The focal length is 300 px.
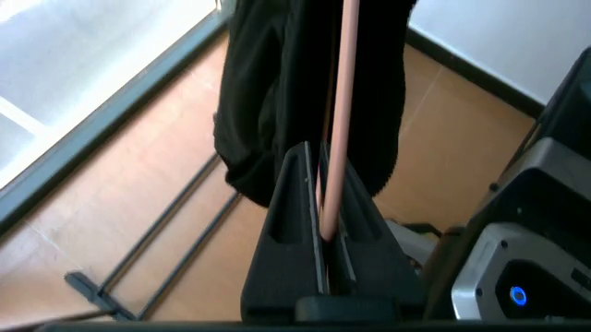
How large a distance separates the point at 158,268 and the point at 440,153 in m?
1.361

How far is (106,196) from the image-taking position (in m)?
1.275

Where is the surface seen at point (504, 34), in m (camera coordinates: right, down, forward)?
(0.957, -0.607, 1.358)

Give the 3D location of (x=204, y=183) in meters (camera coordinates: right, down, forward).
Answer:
(-0.398, 0.069, 1.335)

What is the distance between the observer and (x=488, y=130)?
5.015ft

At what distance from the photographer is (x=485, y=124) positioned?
1.542m

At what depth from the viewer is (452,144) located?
58.17 inches

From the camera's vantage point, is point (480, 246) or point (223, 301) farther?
point (223, 301)

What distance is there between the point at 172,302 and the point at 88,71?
1037 mm

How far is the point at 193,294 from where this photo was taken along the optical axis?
3.835 ft

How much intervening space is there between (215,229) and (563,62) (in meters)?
1.648

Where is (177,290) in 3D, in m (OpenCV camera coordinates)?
(-0.455, 0.479, 1.169)

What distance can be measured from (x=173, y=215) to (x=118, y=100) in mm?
637

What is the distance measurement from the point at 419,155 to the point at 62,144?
5.345ft

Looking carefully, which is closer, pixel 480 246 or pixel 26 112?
pixel 480 246

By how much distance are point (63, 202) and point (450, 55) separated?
6.475 ft

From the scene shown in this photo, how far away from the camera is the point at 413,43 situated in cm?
167.4

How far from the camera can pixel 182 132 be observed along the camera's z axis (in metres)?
1.420

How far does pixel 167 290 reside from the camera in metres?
1.164

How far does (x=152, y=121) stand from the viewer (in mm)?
1429

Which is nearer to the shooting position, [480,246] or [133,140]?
[480,246]
